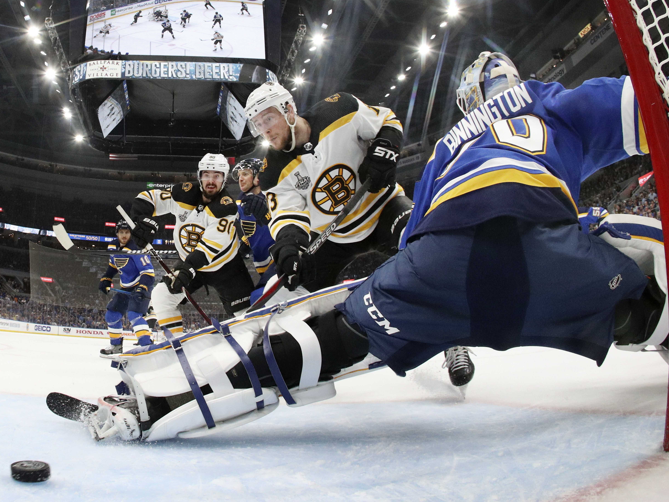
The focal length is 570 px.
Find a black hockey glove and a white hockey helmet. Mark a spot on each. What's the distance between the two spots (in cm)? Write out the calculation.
Black hockey glove: at (293, 257), depth ~ 213.1 cm
White hockey helmet: at (270, 100), depth ~ 238.2 cm
Offset across the image ~ 65.7 cm
Depth offset = 238.2 - 213.1 = 25.1 cm
Distance = sqrt(offset across the image**2 + depth offset**2) = sqrt(65.7**2 + 25.1**2) = 70.3 cm
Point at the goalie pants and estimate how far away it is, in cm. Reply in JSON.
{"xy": [495, 291], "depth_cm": 124.0}
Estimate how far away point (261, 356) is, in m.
1.64
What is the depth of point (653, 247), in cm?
128.8
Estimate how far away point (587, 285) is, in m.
1.22
